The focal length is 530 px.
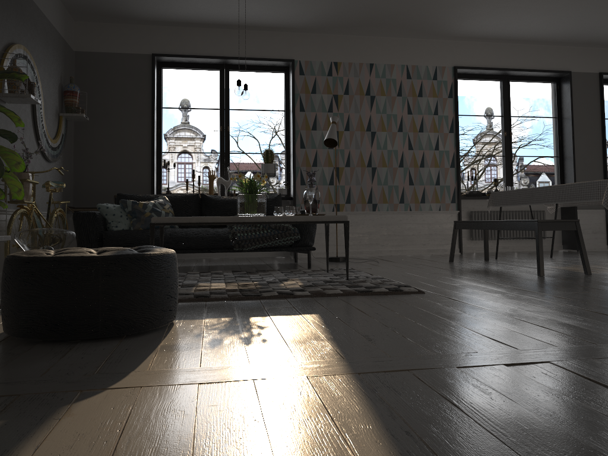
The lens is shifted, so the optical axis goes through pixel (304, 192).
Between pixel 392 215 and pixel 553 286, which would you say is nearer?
pixel 553 286

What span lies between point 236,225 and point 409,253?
2.89 metres

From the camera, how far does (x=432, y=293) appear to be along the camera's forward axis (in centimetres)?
332

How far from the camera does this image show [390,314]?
102 inches

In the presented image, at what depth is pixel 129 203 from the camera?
5141 mm

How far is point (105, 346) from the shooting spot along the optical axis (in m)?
1.98

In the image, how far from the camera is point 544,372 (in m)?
1.58

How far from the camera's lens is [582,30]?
7083mm

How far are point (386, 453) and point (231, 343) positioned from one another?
106 centimetres

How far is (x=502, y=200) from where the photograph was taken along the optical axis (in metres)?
5.90

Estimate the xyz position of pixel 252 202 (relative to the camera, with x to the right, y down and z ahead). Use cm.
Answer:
(-41, 8, 412)

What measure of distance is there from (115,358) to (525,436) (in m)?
1.31

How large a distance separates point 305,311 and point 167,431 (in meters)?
1.58

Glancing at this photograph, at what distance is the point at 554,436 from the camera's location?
1.10 metres

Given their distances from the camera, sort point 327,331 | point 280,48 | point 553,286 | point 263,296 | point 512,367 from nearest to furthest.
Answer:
1. point 512,367
2. point 327,331
3. point 263,296
4. point 553,286
5. point 280,48

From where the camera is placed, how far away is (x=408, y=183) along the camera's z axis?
23.6 ft

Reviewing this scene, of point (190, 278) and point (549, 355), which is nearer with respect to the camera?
point (549, 355)

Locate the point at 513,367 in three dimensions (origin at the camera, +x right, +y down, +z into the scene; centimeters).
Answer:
(65, 55, 164)

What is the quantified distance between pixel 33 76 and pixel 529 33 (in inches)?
242

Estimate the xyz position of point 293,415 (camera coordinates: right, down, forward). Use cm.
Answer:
(-3, 53, 124)

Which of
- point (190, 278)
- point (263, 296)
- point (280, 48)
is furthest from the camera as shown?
point (280, 48)

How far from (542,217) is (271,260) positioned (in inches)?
162

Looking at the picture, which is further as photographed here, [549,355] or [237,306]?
[237,306]
